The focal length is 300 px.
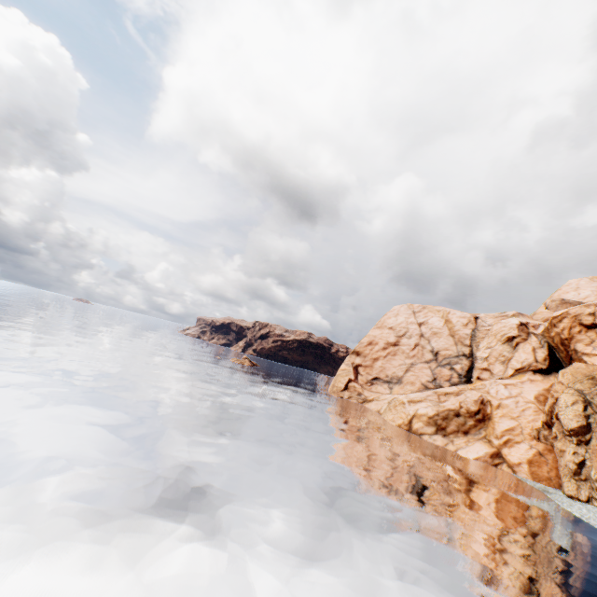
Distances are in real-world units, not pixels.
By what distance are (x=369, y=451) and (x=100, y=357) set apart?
123ft

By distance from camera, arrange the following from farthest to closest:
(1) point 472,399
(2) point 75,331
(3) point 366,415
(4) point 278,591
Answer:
(2) point 75,331 → (3) point 366,415 → (1) point 472,399 → (4) point 278,591

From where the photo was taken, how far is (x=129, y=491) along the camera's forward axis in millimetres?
13539

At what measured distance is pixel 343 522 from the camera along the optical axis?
15398 millimetres

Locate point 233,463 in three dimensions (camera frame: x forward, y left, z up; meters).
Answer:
(19.12, 4.15, -10.55)

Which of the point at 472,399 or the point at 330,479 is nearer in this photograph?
the point at 330,479

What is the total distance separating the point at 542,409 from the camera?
133 feet

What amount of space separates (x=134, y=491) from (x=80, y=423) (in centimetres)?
877

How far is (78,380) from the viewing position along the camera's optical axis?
28672 mm

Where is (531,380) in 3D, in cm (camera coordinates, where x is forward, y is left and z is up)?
(4606, -3591, -1260)

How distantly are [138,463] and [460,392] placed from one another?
4983cm

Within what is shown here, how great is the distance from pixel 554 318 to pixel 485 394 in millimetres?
17055

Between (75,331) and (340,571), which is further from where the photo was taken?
(75,331)

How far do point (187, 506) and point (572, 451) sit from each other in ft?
118

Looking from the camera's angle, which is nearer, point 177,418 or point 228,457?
point 228,457

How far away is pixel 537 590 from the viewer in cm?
1384

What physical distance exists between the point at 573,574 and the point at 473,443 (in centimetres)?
2498

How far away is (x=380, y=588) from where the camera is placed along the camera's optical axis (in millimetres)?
11484

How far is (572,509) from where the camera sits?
26.8 meters

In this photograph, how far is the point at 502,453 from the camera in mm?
37094

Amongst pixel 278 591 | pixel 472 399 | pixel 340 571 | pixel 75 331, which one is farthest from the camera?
pixel 75 331

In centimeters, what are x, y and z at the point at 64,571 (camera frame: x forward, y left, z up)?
(893, 699, -816)

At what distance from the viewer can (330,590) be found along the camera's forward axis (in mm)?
10797
